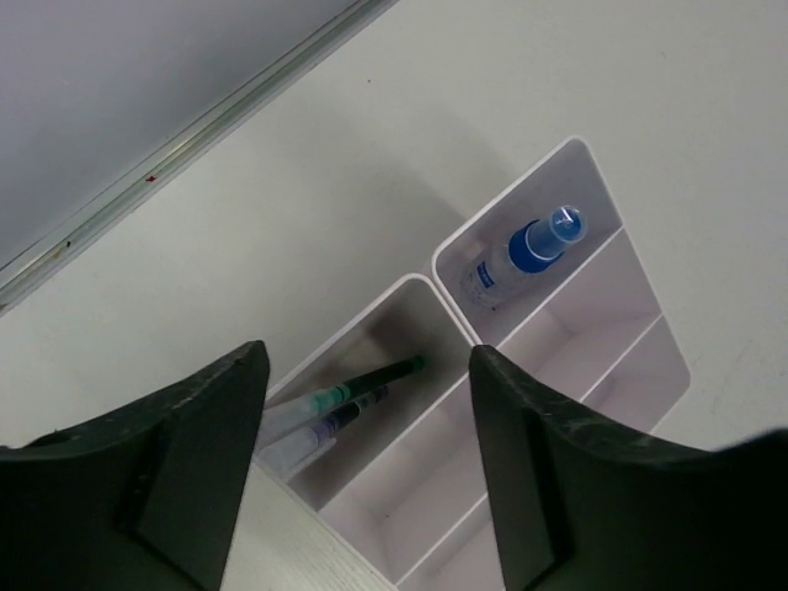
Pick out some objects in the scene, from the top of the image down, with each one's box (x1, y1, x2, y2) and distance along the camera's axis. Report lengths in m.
- white plastic organizer: [268, 138, 690, 591], 0.306 m
- clear bottle: [459, 206, 587, 309], 0.252 m
- green marker: [257, 355, 426, 447], 0.198 m

